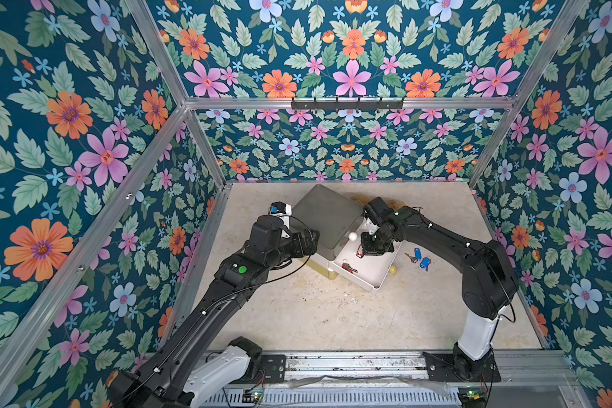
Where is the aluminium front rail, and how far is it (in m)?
(322, 378), 0.738 m
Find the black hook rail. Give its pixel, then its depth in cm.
(336, 104), 94.2 cm
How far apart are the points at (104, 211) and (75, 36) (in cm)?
39.3
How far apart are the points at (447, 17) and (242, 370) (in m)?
1.091
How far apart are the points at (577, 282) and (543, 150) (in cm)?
41.2
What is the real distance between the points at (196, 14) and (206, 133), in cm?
41.9
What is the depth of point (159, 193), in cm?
85.8
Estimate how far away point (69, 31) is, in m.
0.567
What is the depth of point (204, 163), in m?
1.146
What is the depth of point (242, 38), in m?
0.800
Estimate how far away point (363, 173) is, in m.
1.246
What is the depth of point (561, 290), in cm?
79.8
